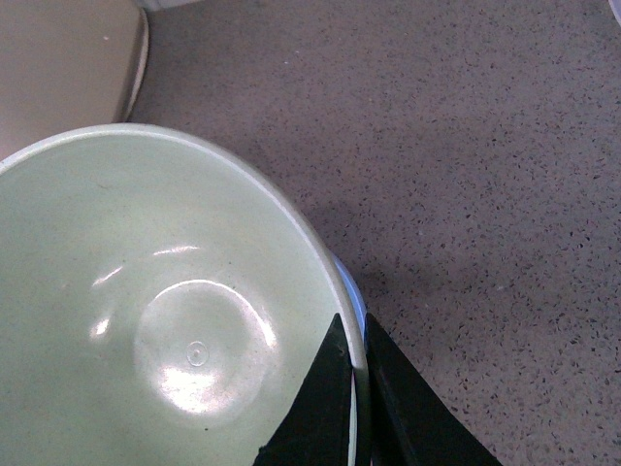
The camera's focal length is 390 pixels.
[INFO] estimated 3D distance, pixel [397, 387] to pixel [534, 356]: 6.5in
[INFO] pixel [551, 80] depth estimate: 10.0in
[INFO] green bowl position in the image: [146, 310]
